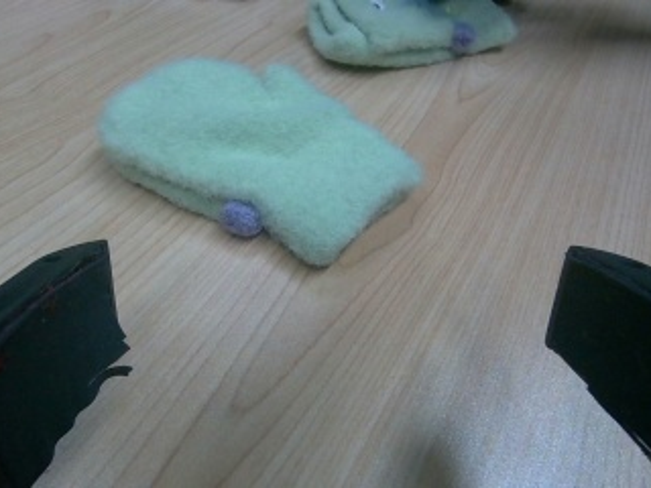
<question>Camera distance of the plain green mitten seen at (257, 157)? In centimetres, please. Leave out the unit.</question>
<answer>15.8</answer>
